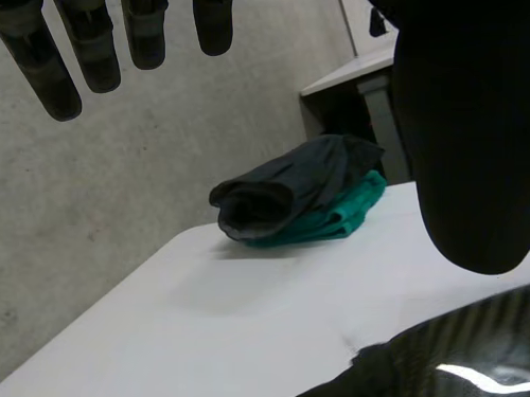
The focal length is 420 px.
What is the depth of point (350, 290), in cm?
46.7
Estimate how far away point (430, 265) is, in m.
0.45
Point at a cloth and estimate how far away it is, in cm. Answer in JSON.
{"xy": [300, 182], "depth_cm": 55.4}
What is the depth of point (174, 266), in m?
0.77
